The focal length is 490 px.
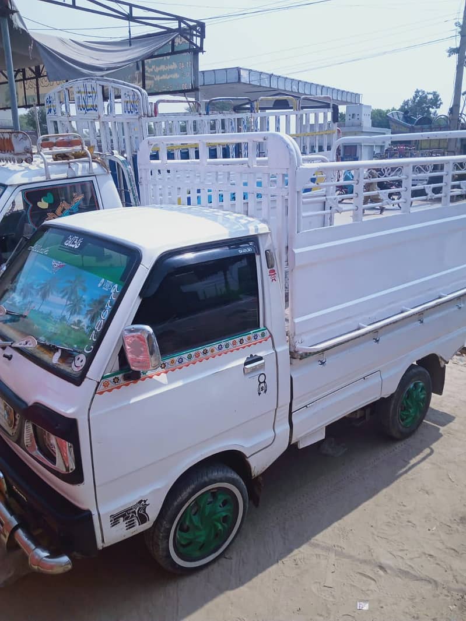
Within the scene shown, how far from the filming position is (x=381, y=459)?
13.3 feet

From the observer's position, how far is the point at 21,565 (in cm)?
283

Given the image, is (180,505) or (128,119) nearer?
(180,505)

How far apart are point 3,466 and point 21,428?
1.05 ft

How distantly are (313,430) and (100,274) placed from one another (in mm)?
1790

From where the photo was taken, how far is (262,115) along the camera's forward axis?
24.8ft

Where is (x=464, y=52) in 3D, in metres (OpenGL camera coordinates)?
(8.05, 8.99, -17.11)

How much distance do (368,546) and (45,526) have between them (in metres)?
1.99

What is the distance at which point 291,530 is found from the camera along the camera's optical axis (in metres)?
3.26

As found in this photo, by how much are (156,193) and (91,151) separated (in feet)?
5.79

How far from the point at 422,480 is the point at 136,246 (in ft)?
9.45

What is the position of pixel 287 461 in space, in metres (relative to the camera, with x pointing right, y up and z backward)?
(0.45, -1.24, -4.02)

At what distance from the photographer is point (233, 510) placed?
2.97 metres

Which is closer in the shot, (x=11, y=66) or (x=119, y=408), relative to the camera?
(x=119, y=408)

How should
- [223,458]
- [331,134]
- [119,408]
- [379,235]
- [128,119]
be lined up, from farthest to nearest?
[331,134], [128,119], [379,235], [223,458], [119,408]

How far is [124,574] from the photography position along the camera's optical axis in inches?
114

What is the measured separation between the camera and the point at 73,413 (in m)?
2.15

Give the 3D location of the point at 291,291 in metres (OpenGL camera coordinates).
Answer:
(0.36, 0.12, -3.00)

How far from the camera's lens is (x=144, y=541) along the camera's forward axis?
9.08 feet

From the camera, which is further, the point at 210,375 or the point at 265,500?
the point at 265,500

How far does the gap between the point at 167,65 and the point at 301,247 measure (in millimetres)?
10028

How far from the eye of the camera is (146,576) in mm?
2891

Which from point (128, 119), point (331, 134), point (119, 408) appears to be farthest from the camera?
point (331, 134)
